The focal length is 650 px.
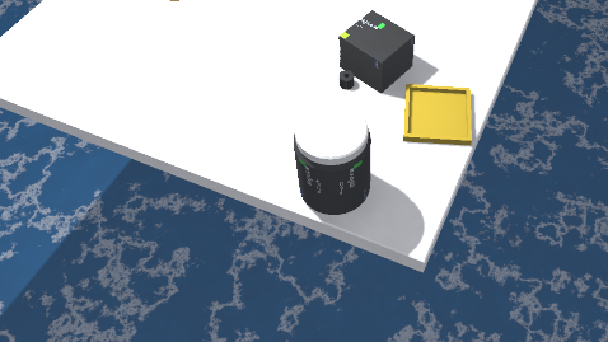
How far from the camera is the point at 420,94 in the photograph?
89.4cm

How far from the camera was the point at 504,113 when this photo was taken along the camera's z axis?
1.77 metres

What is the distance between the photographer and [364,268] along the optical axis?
154.3 centimetres

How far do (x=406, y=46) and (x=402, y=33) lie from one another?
0.063 feet

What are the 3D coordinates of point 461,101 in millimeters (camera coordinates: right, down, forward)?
(218, -97, 883)

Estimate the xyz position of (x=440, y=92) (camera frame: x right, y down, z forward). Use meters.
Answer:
(0.191, -0.111, 0.893)

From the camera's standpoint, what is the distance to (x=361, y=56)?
0.88 metres

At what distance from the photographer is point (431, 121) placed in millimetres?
866

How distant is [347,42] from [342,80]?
0.05 meters

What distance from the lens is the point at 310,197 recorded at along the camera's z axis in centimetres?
77.8

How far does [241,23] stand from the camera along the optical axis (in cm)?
100.2

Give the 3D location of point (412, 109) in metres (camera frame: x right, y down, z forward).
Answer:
(0.149, -0.084, 0.879)

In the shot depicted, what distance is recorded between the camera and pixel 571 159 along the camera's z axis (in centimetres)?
167.0

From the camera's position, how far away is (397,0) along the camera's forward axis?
1.01 meters
